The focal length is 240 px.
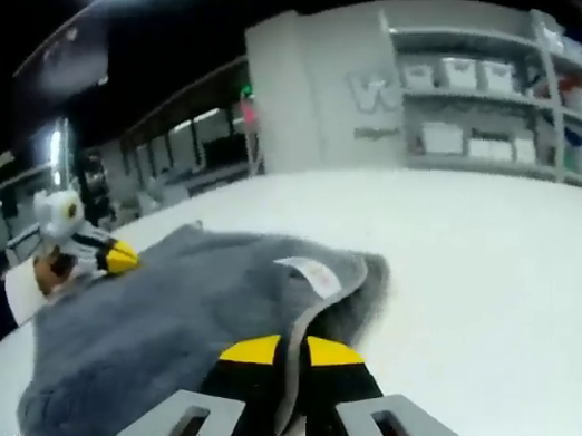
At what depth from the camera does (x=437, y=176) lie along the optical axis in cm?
63.2

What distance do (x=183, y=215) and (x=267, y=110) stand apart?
7.970 ft

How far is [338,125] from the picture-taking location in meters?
2.388

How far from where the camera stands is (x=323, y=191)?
61.7 cm

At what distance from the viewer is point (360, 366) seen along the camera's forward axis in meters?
0.075

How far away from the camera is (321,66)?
2.212 m

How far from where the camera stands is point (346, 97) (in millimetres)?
2236

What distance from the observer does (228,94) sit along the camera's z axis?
3384 mm

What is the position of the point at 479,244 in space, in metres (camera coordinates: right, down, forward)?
(0.243, 0.031, 0.230)

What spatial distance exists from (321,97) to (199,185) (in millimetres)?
1626

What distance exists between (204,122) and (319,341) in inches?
172.40

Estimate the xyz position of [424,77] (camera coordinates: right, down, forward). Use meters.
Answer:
(1.061, -1.127, 1.414)

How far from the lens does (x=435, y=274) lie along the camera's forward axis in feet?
0.658

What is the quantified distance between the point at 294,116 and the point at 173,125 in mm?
2931

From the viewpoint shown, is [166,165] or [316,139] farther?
[166,165]

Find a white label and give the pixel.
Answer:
(316, 275)

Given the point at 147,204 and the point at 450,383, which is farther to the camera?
the point at 147,204

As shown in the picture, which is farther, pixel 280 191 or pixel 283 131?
pixel 283 131
